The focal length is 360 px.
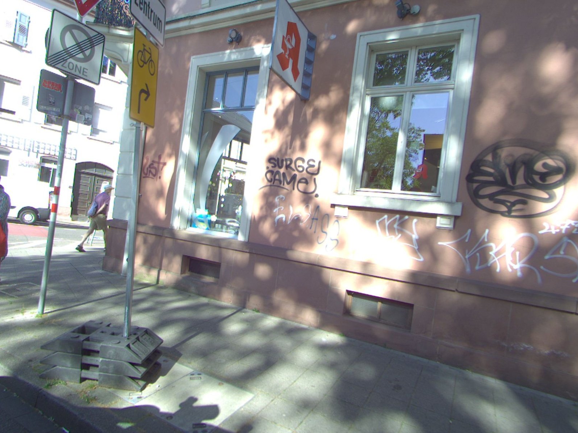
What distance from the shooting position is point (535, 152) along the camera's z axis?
12.1ft

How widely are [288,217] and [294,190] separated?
360mm

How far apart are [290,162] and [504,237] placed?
2607 mm

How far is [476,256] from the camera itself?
12.6ft

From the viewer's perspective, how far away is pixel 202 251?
5.40 m

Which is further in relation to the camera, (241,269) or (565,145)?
(241,269)

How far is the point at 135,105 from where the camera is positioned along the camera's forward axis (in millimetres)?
2529

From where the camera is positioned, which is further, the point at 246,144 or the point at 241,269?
the point at 246,144

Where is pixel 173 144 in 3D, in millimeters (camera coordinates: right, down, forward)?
(-1941, -1165, 5906)

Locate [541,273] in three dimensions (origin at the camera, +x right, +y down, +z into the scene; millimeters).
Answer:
(2446, 537, 3607)

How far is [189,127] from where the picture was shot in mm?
5788

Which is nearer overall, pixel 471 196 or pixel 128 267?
pixel 471 196

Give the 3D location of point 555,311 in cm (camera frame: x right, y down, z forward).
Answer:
(248, 85, 346)

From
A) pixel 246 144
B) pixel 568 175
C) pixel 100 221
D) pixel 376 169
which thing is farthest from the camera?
pixel 246 144

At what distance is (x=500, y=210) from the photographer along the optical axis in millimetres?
3769

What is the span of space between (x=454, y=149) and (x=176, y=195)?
4.10 meters

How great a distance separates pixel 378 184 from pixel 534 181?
164 inches

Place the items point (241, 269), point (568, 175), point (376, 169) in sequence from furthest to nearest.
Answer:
point (376, 169), point (241, 269), point (568, 175)

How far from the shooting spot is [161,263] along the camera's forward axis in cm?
580

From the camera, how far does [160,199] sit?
597 centimetres

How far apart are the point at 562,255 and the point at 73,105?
5.35 m

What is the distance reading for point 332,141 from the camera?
4665 millimetres

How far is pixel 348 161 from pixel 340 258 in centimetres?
118
